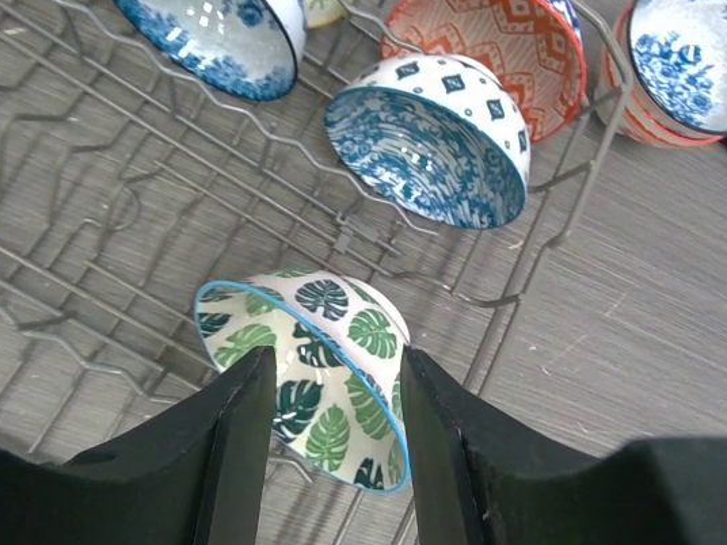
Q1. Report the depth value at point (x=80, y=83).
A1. I'd say 0.30 m.

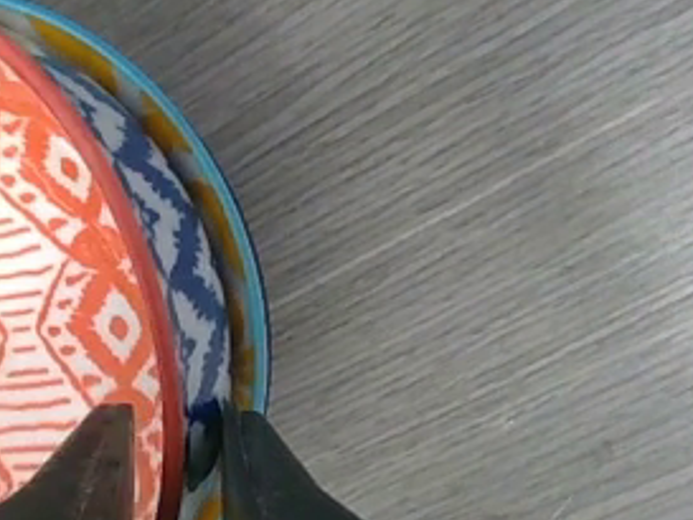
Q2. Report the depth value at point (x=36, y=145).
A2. I'd say 0.18 m.

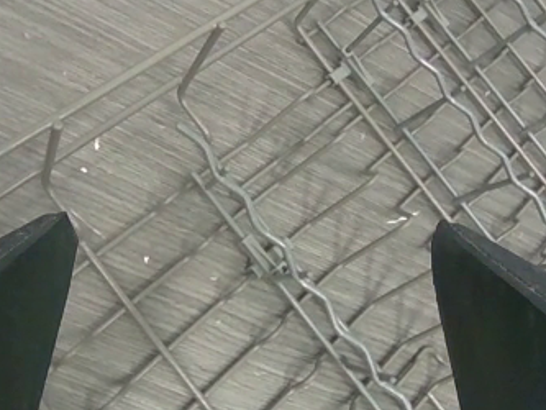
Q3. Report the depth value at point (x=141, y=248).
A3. I'd say 0.33 m.

